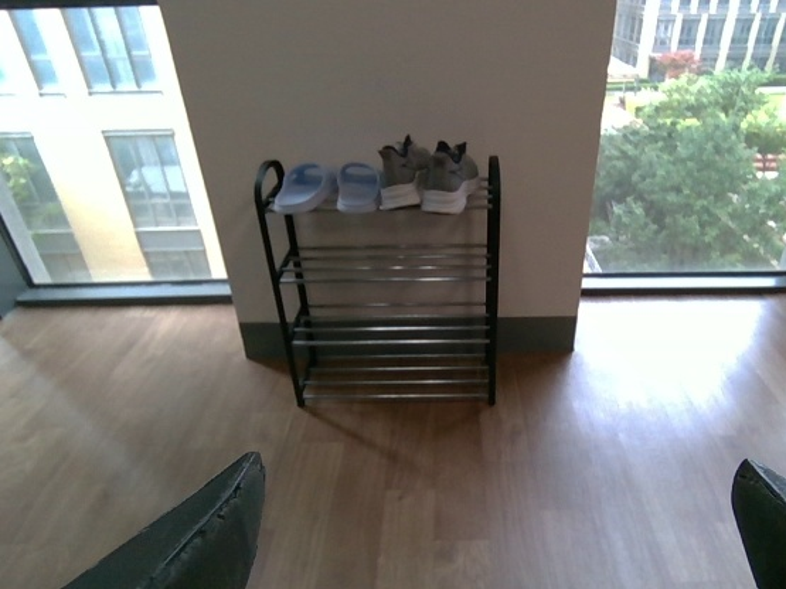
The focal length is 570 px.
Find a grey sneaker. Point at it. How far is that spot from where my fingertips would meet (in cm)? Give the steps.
Where the fingertips would meet: pixel (497, 473), depth: about 10.0 cm
Grey sneaker: pixel (404, 159), depth: about 111.5 cm
Forward = object depth - fingertip depth = 111.5 - 10.0 = 101.5 cm
Right of the fingertips: about -10.6 cm
Down from the fingertips: about -39.4 cm
Straight-line distance = sqrt(forward^2 + right^2 + down^2) = sqrt(101.5^2 + (-10.6)^2 + (-39.4)^2) = 109.4 cm
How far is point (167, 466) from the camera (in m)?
1.157
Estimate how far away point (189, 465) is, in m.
1.156
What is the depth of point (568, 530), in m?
1.008
